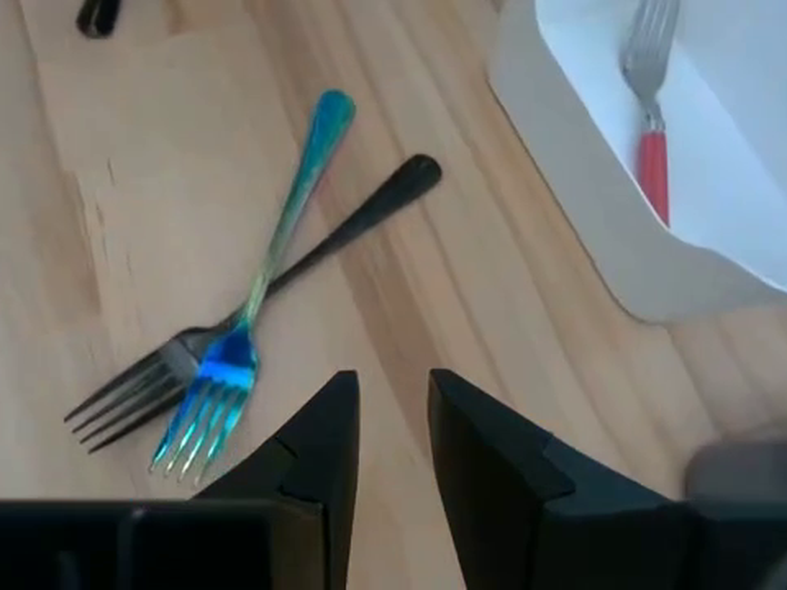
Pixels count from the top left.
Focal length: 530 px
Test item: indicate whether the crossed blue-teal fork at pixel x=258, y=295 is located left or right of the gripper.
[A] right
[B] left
B
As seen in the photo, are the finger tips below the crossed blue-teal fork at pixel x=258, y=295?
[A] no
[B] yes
B
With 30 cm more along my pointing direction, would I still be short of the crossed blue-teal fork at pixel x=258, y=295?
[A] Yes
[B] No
B
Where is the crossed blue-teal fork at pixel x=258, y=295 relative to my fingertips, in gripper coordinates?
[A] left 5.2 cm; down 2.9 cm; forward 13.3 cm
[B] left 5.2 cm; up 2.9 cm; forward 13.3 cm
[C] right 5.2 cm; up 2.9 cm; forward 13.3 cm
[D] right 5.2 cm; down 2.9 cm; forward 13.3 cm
A
